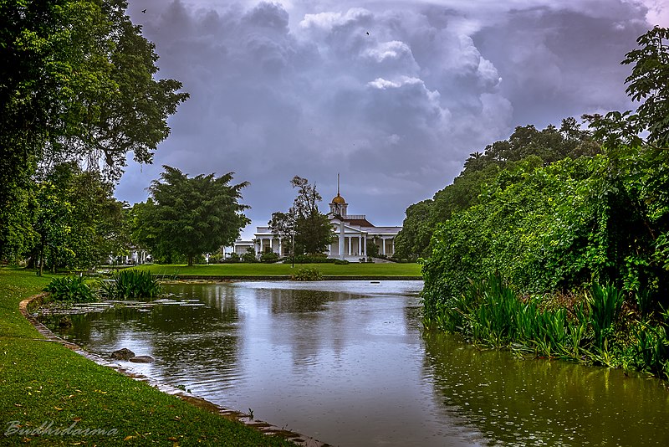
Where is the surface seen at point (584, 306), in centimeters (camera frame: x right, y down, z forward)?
(457, 152, 1142)

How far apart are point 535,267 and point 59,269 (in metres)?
33.9

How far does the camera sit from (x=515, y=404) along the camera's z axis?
7844mm

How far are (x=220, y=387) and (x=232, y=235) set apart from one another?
5544cm

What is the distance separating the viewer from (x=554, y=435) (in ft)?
21.0

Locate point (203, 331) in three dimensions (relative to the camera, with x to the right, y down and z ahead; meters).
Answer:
(-3.22, 2.64, 15.34)

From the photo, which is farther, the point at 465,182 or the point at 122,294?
the point at 465,182

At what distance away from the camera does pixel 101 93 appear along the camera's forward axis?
16484 mm

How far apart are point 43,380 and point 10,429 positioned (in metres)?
2.14

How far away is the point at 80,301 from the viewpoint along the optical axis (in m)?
22.5

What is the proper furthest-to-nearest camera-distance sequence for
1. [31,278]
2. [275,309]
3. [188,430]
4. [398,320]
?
[31,278]
[275,309]
[398,320]
[188,430]

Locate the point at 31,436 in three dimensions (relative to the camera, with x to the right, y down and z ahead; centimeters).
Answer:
(-253, 178, 521)

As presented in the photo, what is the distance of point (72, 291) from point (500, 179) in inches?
616

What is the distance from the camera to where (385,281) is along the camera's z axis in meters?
47.5

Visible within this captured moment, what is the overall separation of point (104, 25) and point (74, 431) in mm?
15360

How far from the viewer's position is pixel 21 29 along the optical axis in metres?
12.4

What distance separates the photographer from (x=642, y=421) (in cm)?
701

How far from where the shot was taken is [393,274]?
56.0m

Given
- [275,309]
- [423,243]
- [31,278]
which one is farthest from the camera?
[423,243]

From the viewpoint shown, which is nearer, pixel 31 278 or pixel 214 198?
pixel 31 278

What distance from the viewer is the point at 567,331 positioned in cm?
1134

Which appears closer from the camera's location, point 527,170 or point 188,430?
point 188,430

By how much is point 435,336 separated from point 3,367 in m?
9.45
